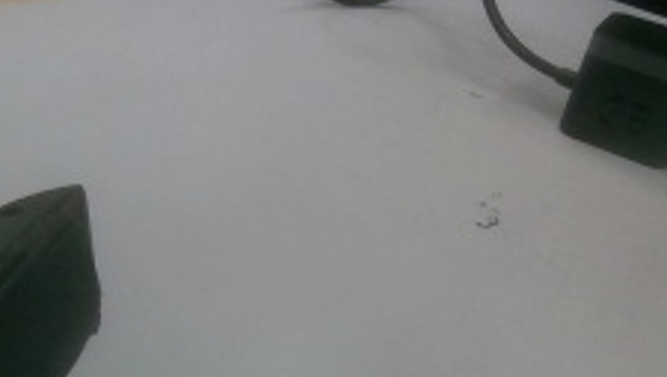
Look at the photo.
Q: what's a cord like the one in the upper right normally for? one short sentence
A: It normally carries power or data to a device.
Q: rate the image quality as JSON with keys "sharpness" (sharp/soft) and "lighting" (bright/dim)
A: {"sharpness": "soft", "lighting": "dim"}
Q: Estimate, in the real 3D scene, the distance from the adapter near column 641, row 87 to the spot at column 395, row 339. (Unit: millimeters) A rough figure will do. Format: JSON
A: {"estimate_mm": 195}
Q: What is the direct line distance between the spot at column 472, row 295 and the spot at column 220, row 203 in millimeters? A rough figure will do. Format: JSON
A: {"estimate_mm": 101}
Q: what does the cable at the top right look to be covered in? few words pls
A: Dark rubber or plastic
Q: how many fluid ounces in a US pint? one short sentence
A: A US pint is 16 US fluid ounces.
